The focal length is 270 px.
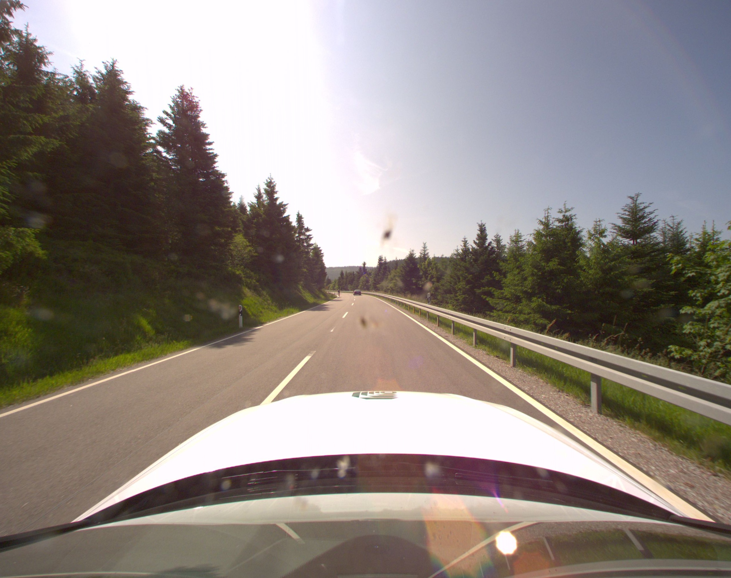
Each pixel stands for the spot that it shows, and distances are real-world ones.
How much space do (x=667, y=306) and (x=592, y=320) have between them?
12.0ft

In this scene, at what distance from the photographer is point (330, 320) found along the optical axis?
13.8 m

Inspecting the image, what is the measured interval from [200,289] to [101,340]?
27.2 ft

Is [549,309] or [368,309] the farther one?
[368,309]

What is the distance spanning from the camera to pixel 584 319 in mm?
13194

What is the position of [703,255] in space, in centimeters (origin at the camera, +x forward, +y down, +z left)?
(715, -81, -870)

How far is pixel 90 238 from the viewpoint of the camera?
1271cm

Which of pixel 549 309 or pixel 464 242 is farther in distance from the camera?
pixel 464 242

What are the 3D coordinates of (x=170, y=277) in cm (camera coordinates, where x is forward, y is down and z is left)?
(1437, -51, 1049)

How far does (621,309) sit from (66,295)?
76.9ft

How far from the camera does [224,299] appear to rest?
16526mm

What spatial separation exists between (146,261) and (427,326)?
547 inches

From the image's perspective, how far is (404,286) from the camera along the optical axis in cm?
5112

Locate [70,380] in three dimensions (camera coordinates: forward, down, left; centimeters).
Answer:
(529, 176, 581)

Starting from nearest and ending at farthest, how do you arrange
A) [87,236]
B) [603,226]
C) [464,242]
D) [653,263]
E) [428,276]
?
1. [87,236]
2. [603,226]
3. [653,263]
4. [464,242]
5. [428,276]

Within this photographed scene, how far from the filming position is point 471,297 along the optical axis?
27086 millimetres

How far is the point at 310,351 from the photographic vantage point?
690 centimetres

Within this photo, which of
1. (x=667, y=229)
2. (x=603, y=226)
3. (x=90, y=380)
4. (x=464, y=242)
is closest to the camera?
(x=90, y=380)

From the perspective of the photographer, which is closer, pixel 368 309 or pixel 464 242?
pixel 368 309

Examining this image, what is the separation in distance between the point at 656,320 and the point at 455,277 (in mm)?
21781

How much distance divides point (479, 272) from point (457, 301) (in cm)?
372

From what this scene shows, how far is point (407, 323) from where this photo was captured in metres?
12.1

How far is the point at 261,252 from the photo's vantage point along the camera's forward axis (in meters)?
29.5
